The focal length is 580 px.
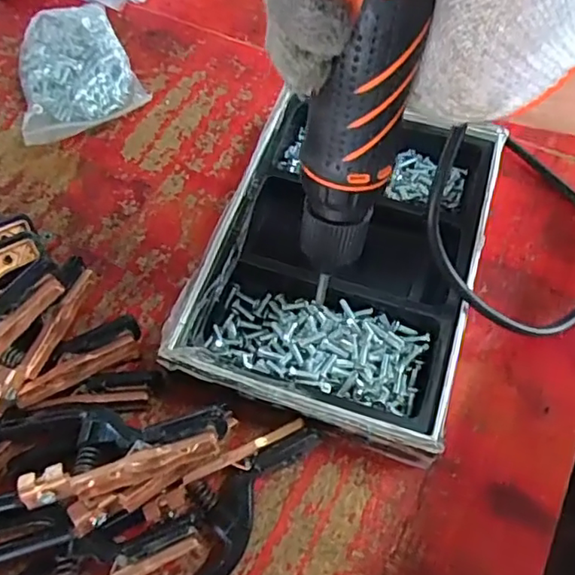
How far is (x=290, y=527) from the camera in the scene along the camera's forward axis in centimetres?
31.0

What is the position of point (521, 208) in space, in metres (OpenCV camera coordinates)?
(0.165, -0.056, 0.415)

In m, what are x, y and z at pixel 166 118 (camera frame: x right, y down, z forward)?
(-0.093, -0.130, 0.448)

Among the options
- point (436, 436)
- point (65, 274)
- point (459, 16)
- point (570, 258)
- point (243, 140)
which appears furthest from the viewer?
point (243, 140)

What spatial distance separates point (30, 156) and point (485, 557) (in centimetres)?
39.5

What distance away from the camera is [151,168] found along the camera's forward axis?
426 mm

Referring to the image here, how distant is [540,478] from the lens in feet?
1.062

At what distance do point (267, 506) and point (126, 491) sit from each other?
0.077 metres

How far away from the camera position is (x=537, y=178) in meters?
0.425

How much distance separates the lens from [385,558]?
304 mm

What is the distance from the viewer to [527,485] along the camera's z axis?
0.321 meters

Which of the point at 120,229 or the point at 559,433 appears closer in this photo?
the point at 559,433

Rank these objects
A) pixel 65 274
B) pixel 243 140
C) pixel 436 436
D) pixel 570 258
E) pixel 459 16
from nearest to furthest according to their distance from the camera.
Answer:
1. pixel 459 16
2. pixel 436 436
3. pixel 65 274
4. pixel 570 258
5. pixel 243 140

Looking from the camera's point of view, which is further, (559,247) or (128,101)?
(128,101)

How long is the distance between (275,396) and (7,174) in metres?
0.268

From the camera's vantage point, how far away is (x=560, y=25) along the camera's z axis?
0.660ft

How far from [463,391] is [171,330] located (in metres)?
0.173

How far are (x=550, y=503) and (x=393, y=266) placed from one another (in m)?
0.158

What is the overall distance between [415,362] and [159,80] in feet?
0.999

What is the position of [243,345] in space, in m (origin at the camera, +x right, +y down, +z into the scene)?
(-0.026, 0.035, 0.347)

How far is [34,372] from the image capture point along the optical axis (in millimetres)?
312

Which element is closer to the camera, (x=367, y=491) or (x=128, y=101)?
(x=367, y=491)

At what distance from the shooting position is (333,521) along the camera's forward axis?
0.313 metres
